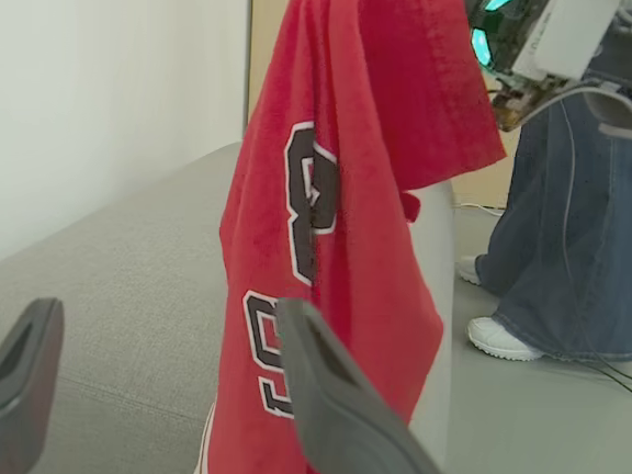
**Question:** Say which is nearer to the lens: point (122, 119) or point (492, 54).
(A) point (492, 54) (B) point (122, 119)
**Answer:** (A)

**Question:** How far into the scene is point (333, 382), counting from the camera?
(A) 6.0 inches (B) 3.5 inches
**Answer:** (B)

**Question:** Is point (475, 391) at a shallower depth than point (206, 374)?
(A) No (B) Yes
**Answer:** (A)

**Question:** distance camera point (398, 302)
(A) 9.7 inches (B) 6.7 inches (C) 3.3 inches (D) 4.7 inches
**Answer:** (A)

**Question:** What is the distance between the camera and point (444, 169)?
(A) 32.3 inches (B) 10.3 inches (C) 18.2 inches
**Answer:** (B)

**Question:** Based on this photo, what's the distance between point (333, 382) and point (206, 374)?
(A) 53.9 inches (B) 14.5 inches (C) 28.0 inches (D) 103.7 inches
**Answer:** (B)

